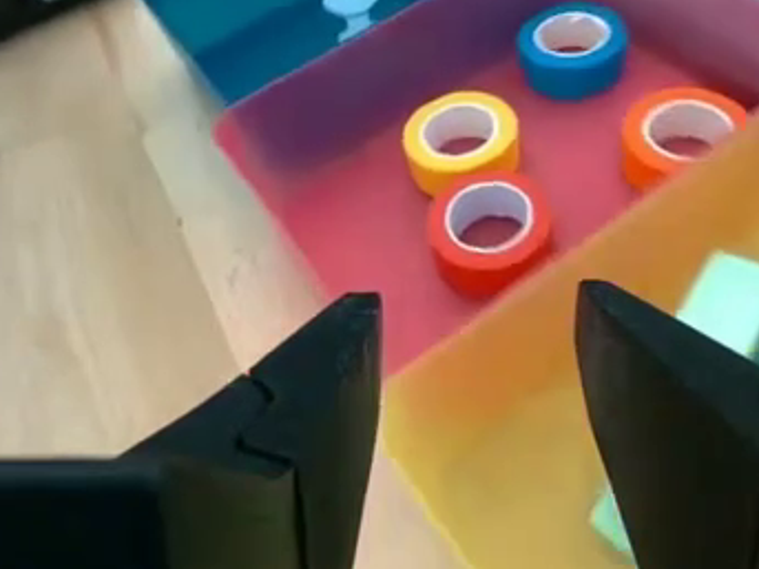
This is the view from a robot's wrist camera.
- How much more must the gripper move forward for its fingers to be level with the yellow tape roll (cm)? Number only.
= 29.3
